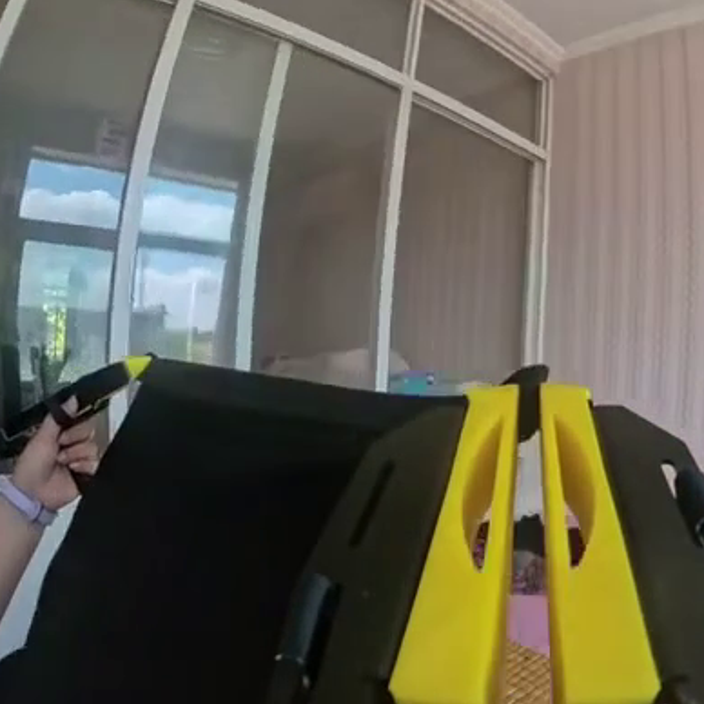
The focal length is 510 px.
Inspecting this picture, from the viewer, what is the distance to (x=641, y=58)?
1945mm

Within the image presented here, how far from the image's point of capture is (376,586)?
0.235 ft

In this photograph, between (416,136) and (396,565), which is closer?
(396,565)

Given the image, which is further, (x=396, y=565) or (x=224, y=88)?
(x=224, y=88)

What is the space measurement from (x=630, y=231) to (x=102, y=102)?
209.9cm

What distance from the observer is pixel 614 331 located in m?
2.077

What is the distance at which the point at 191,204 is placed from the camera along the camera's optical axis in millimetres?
1661

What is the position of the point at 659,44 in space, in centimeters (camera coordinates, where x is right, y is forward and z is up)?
(131.9, 186.0, 150.8)

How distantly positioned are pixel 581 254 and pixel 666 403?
0.833 meters

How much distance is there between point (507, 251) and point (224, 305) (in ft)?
4.639

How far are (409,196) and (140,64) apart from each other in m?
1.154

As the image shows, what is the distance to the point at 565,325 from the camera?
231.0cm

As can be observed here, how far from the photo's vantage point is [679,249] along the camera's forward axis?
177.6 cm

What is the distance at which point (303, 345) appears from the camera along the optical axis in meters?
1.946

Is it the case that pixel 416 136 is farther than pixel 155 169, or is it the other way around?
pixel 416 136

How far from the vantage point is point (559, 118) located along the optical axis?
234.7 centimetres

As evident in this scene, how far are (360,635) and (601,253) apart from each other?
2.404 meters

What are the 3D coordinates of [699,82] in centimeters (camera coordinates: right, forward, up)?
(140.0, 168.6, 123.0)

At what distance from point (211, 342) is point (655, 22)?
7.830 ft

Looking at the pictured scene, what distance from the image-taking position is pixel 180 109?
1.591 metres

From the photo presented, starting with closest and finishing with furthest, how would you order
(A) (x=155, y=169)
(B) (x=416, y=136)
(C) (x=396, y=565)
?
(C) (x=396, y=565) < (A) (x=155, y=169) < (B) (x=416, y=136)

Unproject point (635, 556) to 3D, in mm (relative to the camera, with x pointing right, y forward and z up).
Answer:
(41, 63, -31)

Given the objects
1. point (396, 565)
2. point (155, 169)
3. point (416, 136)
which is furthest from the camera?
point (416, 136)
